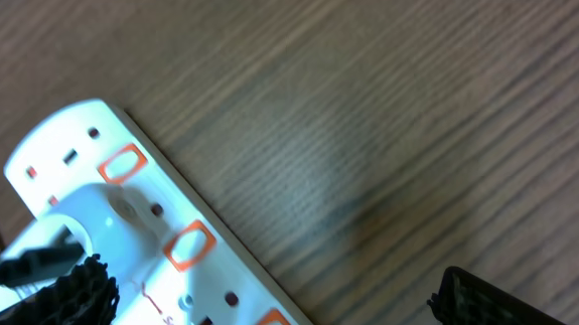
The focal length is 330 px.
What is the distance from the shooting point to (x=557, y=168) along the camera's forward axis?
0.502 feet

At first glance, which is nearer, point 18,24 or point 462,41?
point 462,41

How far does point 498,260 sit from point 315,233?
0.279ft

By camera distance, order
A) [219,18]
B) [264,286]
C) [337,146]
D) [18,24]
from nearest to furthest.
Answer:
[264,286], [337,146], [219,18], [18,24]

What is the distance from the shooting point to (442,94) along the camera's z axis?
0.17 m

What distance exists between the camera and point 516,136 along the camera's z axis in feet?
0.52

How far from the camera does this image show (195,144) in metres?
0.18

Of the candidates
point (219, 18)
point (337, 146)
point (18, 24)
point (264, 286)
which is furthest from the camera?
point (18, 24)

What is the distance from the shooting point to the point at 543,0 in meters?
0.16

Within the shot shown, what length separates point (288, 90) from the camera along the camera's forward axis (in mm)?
179

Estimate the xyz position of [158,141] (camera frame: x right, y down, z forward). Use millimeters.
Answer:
(-75, -12, 187)

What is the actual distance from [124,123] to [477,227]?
0.18m

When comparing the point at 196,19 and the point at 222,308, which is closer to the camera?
the point at 222,308

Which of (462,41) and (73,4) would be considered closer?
(462,41)

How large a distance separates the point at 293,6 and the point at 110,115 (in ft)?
0.38

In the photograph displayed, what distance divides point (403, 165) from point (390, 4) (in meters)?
0.09

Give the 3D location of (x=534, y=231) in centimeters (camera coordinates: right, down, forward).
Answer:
(11.2, 3.2, 15.1)

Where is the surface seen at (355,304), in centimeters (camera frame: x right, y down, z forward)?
(3.2, 6.9, 15.8)

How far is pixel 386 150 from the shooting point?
16.6cm

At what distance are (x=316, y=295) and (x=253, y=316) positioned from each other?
3.4 centimetres

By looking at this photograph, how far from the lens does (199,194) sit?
179 millimetres

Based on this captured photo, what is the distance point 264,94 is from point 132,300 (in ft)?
0.40

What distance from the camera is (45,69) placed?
0.675 feet
